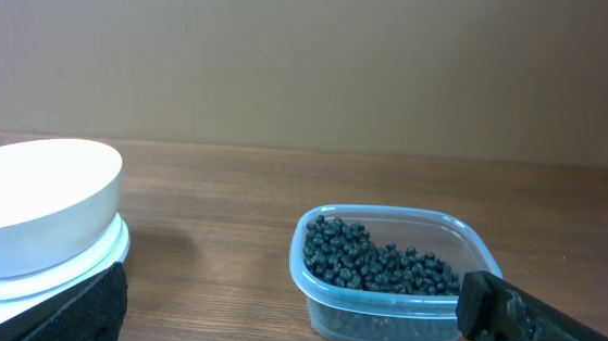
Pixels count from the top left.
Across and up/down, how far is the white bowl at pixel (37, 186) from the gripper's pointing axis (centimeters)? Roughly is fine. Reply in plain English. The gripper should go 28 cm left and 11 cm down.
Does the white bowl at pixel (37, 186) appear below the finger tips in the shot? No.
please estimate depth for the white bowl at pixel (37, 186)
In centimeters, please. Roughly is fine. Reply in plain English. Roughly 37 cm.
